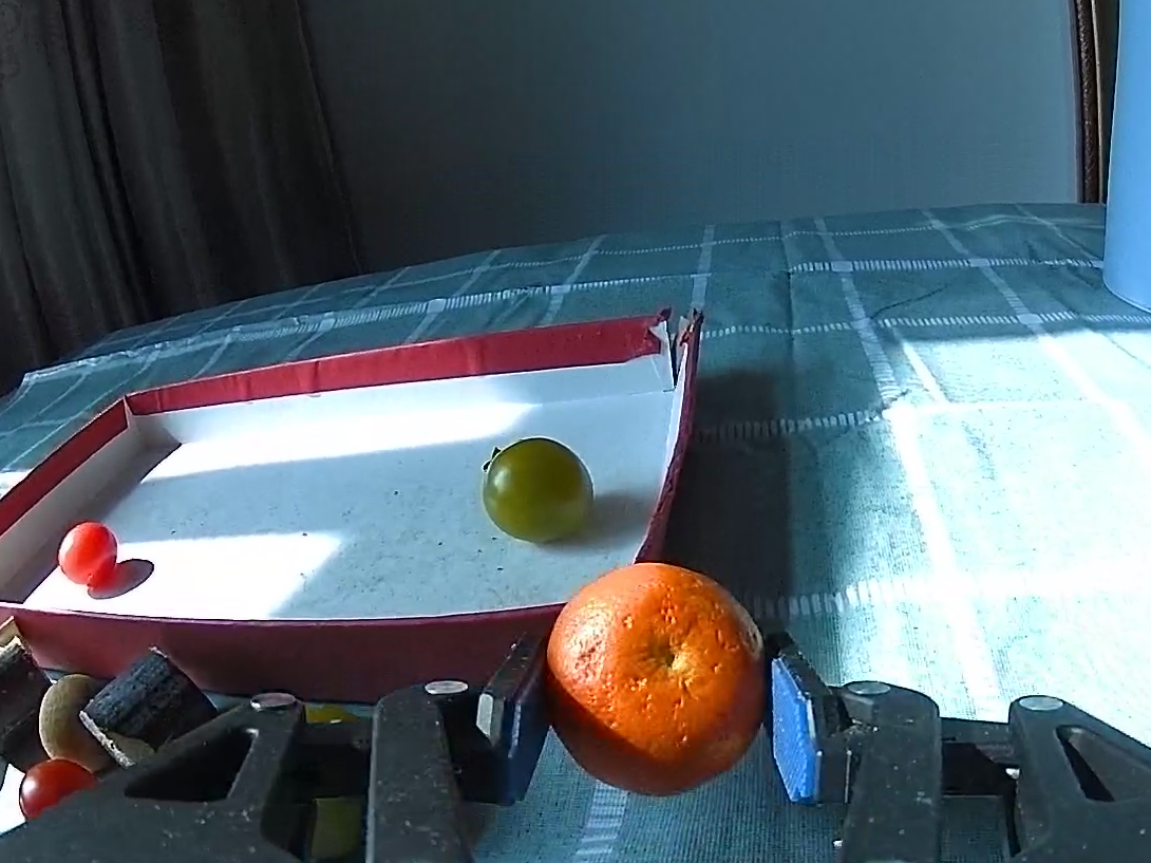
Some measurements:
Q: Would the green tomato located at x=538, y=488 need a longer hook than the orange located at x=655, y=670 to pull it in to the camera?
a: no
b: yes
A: b
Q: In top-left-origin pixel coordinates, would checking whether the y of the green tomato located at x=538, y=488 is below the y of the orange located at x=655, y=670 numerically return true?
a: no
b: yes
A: b
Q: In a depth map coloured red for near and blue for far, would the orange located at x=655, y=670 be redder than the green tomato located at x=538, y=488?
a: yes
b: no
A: a
